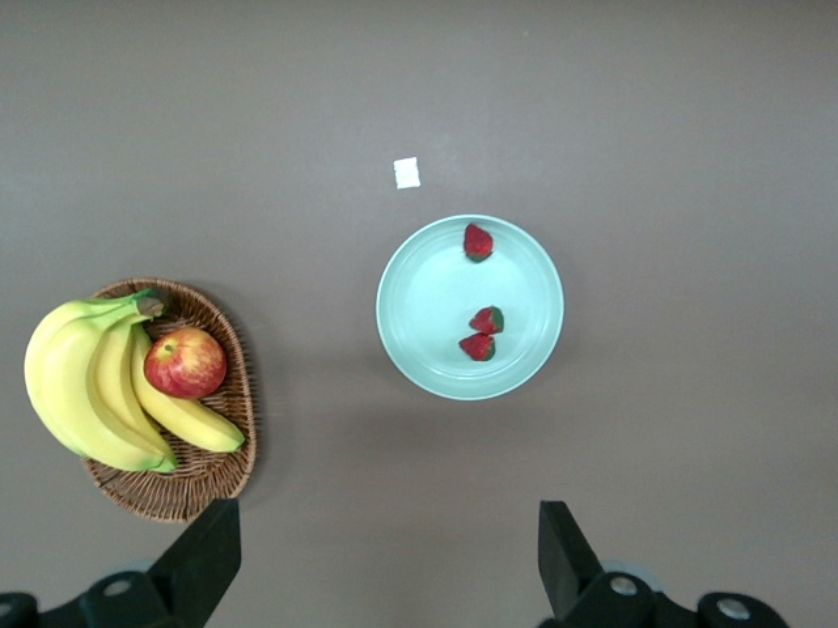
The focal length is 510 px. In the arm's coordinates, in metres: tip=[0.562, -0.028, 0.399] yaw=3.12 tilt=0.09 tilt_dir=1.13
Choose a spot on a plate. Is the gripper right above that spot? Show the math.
Plate: at (432, 302)
Going straight down, the gripper lands at: (427, 314)
Error right in the picture ≈ 0.006 m
Error up in the picture ≈ 0.013 m
Picture right, in the arm's axes = (cos(yaw), sin(yaw)) = (cos(3.12), sin(3.12)) = (-1.000, 0.022)
Picture up, in the arm's axes = (-sin(yaw), cos(yaw)) = (-0.022, -1.000)
Move = error right · picture right + error up · picture up = 0.006 · (-1.000, 0.022) + 0.013 · (-0.022, -1.000) = (-0.006, -0.013) m
New position = tip + move = (0.562, -0.028) + (-0.006, -0.013) = (0.556, -0.041) m
Length of the move = √((-0.006)² + (-0.013)²) = 0.014 m
Lined up (within 0.02 m)? 0.014 < 0.02, so yes
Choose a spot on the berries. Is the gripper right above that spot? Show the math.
Berries: at (477, 240)
Going straight down, the gripper lands at: (427, 314)
Error right in the picture ≈ 0.053 m
Error up in the picture ≈ 0.080 m
Picture right, in the arm's axes = (cos(yaw), sin(yaw)) = (cos(3.12), sin(3.12)) = (-1.000, 0.022)
Picture up, in the arm's axes = (-sin(yaw), cos(yaw)) = (-0.022, -1.000)
Move = error right · picture right + error up · picture up = 0.053 · (-1.000, 0.022) + 0.080 · (-0.022, -1.000) = (-0.055, -0.079) m
New position = tip + move = (0.562, -0.028) + (-0.055, -0.079) = (0.507, -0.107) m
Length of the move = √((-0.055)² + (-0.079)²) = 0.096 m
Lined up (within 0.02 m)? 0.096 ≥ 0.02, so no
